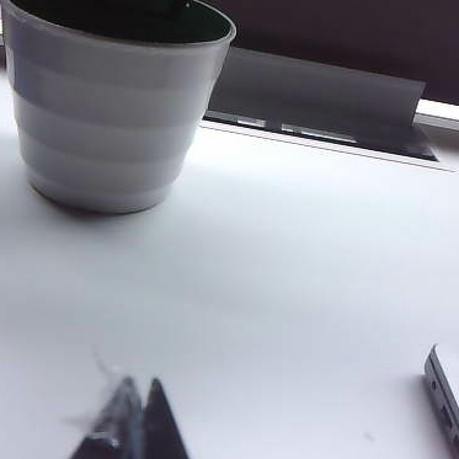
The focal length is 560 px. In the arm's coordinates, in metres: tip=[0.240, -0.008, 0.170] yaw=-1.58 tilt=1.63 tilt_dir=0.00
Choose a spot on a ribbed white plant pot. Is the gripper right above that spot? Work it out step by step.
Ribbed white plant pot: at (111, 102)
Spot straight below the gripper: below the image
Offset right in the image ≈ -0.037 m
Offset up in the image ≈ 0.254 m
Image right, in the arm's axes = (cos(yaw), sin(yaw)) = (cos(-1.58), sin(-1.58)) = (-0.009, -1.000)
Image up, in the arm's axes = (-sin(yaw), cos(yaw)) = (1.000, -0.009)
Move = offset right × image right + offset up × image up = -0.037 × (-0.009, -1.000) + 0.254 × (1.000, -0.009) = (0.254, 0.035) m
Goal = tip + move = (0.240, -0.008) + (0.254, 0.035) = (0.494, 0.027) m
Distance to move = √(0.254² + 0.035²) = 0.256 m
Lined up (within 0.02 m)? 0.256 ≥ 0.02, so no
